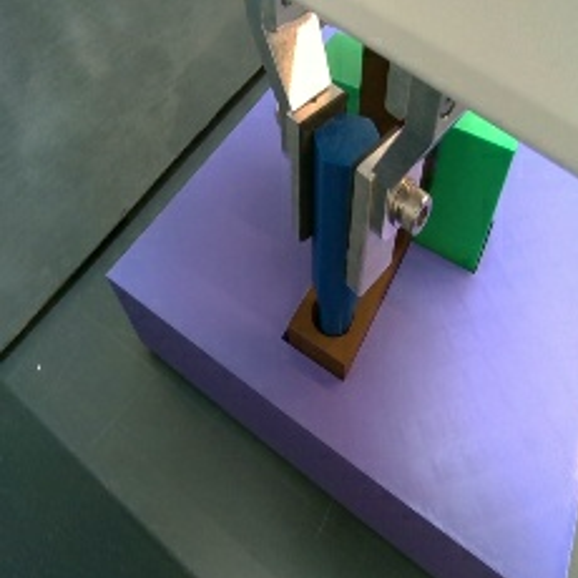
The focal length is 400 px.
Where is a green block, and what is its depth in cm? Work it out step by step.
Position in the image: (473, 159)
Opposite edges: (432, 179), (496, 200)
Size in the image = √((496 − 432)² + (200 − 179)²) = 67 px
Physical size ≈ 2.9 cm
Distance = focal length × physical size / size in the image = 400 × 2.9 / 67 = 17.3 cm
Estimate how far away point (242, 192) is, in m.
0.232
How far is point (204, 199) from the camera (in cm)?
23.0
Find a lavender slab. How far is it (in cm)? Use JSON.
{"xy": [461, 428], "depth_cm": 16.4}
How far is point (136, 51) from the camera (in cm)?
30.4
